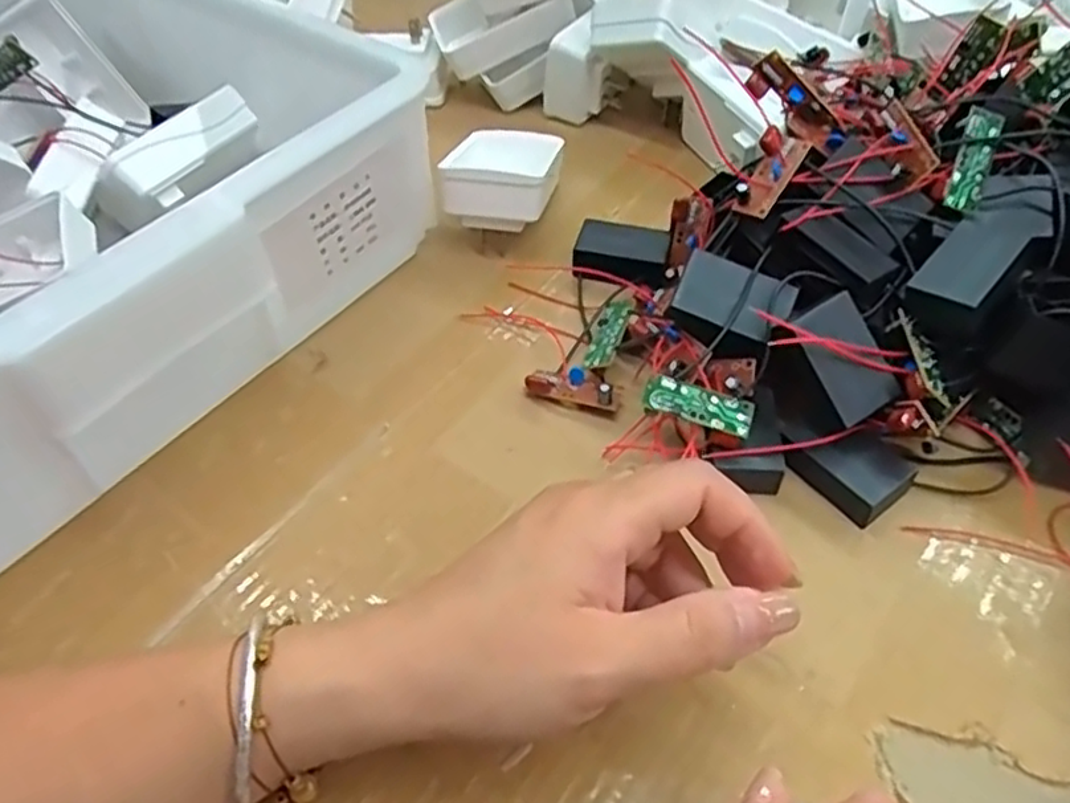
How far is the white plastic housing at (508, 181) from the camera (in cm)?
43.3
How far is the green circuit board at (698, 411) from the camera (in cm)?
31.9
